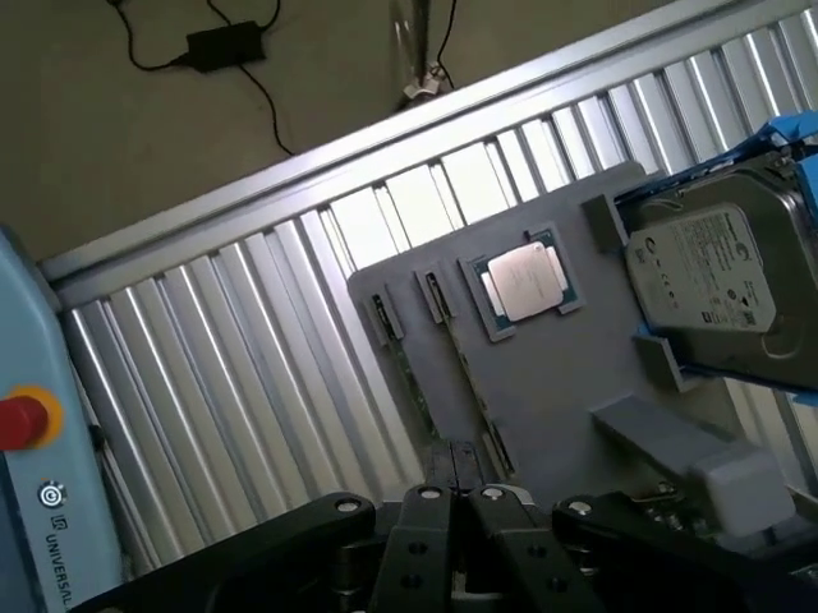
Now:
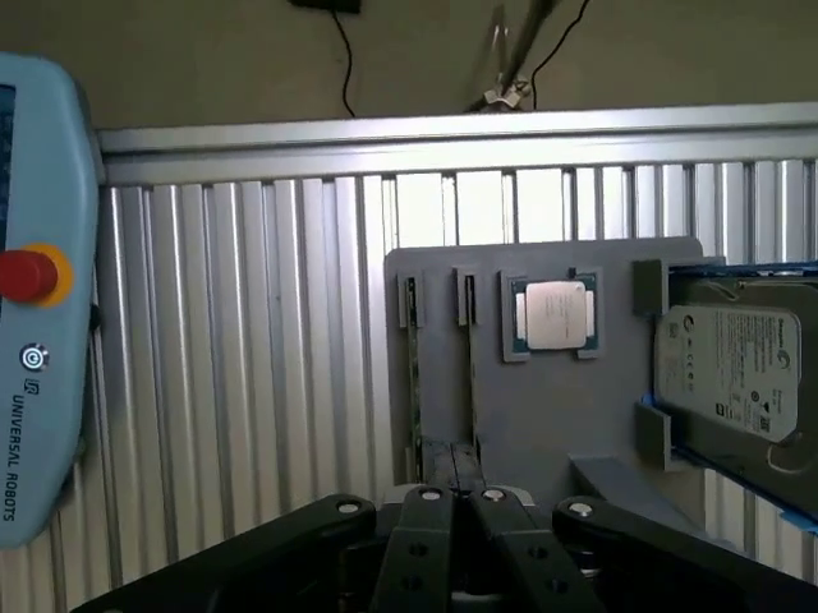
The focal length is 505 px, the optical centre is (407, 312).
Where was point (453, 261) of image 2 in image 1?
[410, 265]
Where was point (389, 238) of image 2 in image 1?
[345, 264]
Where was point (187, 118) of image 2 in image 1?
[139, 212]
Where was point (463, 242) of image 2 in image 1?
[415, 243]
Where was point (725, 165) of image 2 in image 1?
[636, 81]
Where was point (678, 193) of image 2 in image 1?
[602, 123]
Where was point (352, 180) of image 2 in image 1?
[290, 223]
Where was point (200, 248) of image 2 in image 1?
[172, 337]
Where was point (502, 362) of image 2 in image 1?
[491, 343]
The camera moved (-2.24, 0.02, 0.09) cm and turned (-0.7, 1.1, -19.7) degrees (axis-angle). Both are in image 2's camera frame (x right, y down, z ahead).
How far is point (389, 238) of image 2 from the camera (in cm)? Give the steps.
Same point in image 1: (345, 264)
Lens distortion: small
With the camera's turn undone = (345, 264) rotated by (0.7, -1.1, 19.7) degrees = (356, 238)
Shift in x = 356 - 389 = -33 px
Pixels from centre = 356 - 407 = -51 px
Depth = (focal length * move right - pixels from centre * move ahead) / shift = (505 * (-2.24) - (-51) * 0.09) / (-33) = (-1131.2 - (-4.59)) / (-33) = -1126.61 / (-33) = 34.1 cm
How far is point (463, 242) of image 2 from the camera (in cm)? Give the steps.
Same point in image 1: (415, 243)
Lens distortion: small
With the camera's turn undone = (415, 243) rotated by (0.7, -1.1, 19.7) degrees = (429, 242)
Shift in x = 429 - 463 = -34 px
Pixels from centre = 429 - 407 = 22 px
Depth = (focal length * move right - pixels from centre * move ahead) / shift = (505 * (-2.24) - 22 * 0.09) / (-34) = (-1131.2 - 1.98) / (-34) = -1133.18 / (-34) = 33.3 cm
